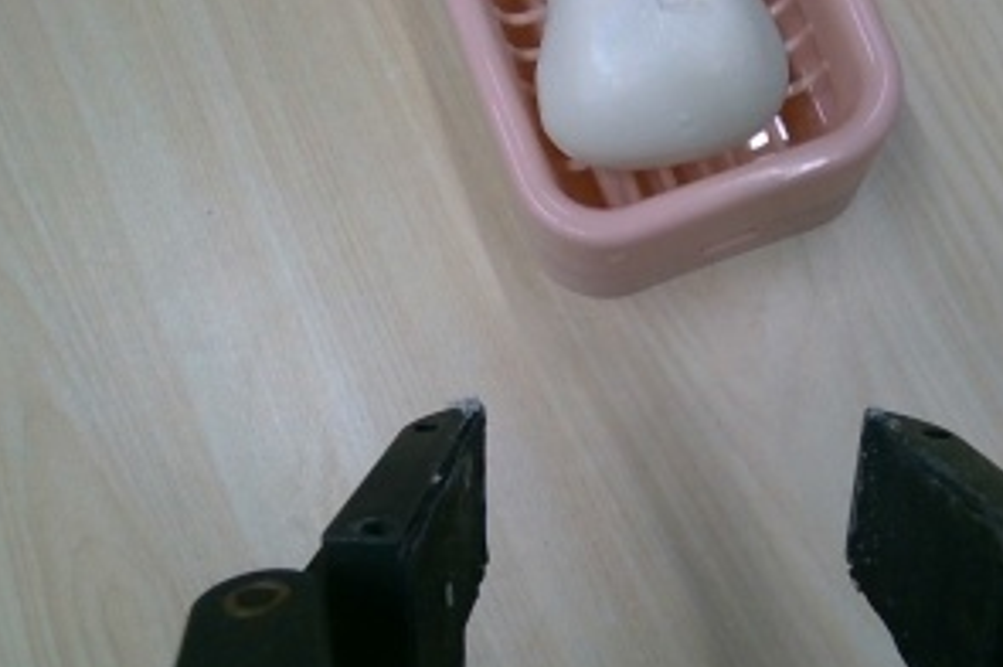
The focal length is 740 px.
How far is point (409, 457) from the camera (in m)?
0.084
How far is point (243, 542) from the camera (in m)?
0.178
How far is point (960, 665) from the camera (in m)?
0.075
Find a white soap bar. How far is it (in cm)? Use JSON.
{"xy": [661, 66], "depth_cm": 13.8}
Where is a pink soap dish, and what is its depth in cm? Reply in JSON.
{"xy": [630, 226], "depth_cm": 14.9}
